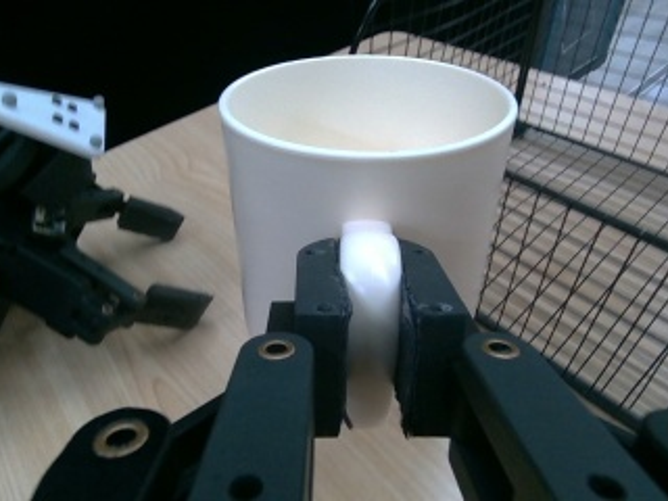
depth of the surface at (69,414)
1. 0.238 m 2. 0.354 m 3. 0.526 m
1. 0.238 m
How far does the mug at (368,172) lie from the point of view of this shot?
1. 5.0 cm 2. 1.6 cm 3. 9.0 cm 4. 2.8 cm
3. 9.0 cm
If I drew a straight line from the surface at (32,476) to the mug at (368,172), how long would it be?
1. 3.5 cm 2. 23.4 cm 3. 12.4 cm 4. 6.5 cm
2. 23.4 cm
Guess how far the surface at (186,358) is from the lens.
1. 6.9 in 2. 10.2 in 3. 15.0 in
2. 10.2 in
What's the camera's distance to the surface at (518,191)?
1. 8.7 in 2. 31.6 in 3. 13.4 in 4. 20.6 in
3. 13.4 in
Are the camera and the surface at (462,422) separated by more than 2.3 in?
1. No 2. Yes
2. Yes
